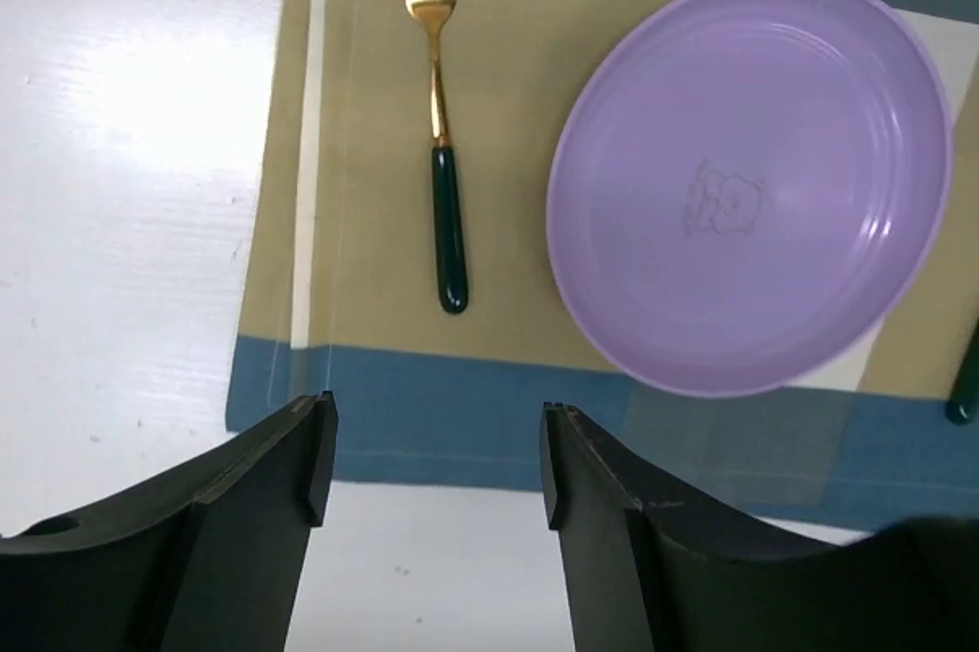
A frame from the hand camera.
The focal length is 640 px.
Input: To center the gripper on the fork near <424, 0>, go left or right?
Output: From what I can see, left.
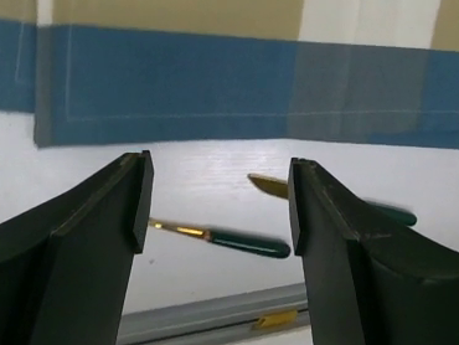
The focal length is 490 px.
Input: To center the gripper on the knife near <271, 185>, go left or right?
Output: From what I can see, right.
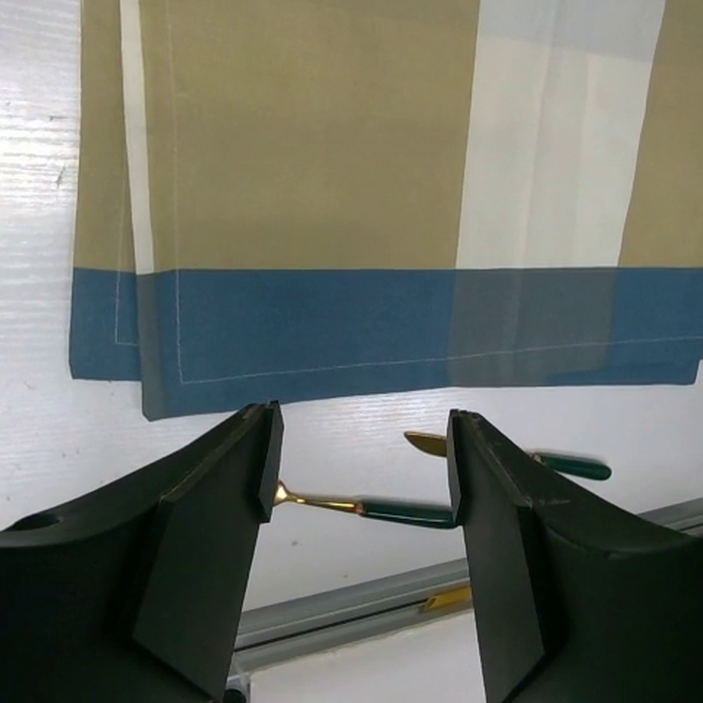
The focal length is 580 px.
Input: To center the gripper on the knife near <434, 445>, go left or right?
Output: From what I can see, right.
